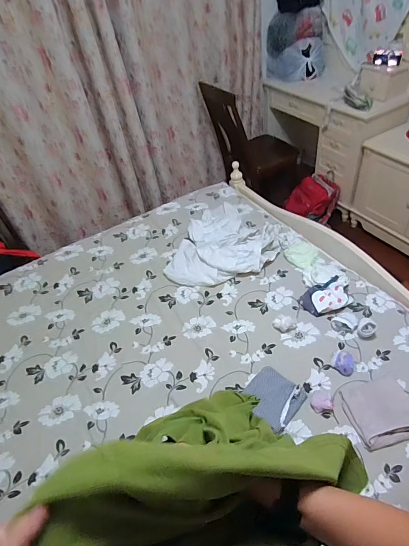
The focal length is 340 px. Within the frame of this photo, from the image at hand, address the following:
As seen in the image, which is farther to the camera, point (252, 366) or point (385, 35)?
point (385, 35)

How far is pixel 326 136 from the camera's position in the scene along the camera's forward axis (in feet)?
7.655

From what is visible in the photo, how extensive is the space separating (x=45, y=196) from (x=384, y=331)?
1.985 metres

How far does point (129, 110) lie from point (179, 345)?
1.467 metres

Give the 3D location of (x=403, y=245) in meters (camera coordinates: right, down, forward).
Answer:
(1.323, -0.178, 2.225)

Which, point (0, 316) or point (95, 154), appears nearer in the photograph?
point (0, 316)

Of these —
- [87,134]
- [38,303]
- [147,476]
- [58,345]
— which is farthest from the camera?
[87,134]

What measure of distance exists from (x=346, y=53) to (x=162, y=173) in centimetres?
146.3

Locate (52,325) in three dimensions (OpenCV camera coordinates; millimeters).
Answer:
(-652, 234, 1528)

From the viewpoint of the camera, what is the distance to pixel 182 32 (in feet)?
6.715

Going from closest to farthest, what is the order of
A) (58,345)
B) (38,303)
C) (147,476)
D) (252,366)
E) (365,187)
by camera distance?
1. (147,476)
2. (252,366)
3. (58,345)
4. (38,303)
5. (365,187)

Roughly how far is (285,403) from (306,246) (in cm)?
81.9

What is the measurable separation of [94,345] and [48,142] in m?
1.231

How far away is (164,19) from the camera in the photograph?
2.019 m

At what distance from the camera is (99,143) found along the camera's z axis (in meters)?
2.125

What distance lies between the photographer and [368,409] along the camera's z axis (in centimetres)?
103.0

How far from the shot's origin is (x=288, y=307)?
4.633 ft

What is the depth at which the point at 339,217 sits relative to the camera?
100.78 inches

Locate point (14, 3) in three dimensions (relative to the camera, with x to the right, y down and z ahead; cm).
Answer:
(-83.6, -118.4, 170.6)

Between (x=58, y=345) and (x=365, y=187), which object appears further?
(x=365, y=187)

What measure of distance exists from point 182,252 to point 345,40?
1865 millimetres

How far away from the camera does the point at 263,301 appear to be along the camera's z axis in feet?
4.773

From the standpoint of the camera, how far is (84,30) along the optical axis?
5.922ft
